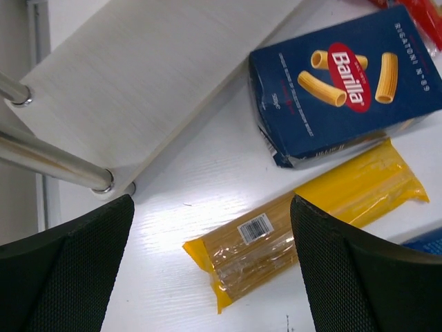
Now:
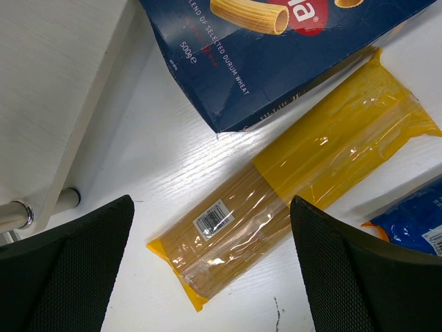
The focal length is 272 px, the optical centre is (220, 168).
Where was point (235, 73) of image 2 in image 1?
[305, 121]
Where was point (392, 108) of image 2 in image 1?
[398, 173]
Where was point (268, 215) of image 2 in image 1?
hidden
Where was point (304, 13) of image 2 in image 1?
[356, 98]
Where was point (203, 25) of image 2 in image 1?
[290, 88]
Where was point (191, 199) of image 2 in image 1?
[234, 212]
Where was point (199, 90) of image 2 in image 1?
[278, 125]
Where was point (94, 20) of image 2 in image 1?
[216, 65]
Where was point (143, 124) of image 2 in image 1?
[210, 145]
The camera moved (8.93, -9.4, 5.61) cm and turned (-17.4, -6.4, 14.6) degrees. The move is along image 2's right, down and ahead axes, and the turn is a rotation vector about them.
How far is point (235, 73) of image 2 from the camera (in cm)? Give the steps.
Match in image 1: (305, 121)
Lens distortion: small
Corrected for the turn = (305, 121) rotated by (17.4, 6.4, -14.6) degrees = (324, -4)
Shift in x = 324 - 235 = 89 px
Pixels from centre = 324 - 220 = 104 px
Depth = (focal length * move right - pixels from centre * move ahead) / shift = (272 * 8.93 - 104 * 5.61) / 89 = (2428.96 - 583.44) / 89 = 1845.52 / 89 = 20.7 cm
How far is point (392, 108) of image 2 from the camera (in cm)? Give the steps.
Match in image 1: (398, 173)
Lens distortion: small
Corrected for the turn = (398, 173) rotated by (17.4, 6.4, -14.6) degrees = (444, 27)
Shift in y = 27 - 108 = -81 px
Pixels from centre = 27 - 168 = -141 px
Depth = (focal length * move down - pixels from centre * move ahead) / shift = (272 * (-9.4) - (-141) * 5.61) / (-81) = (-2556.8 - (-791.01)) / (-81) = -1765.79 / (-81) = 21.8 cm
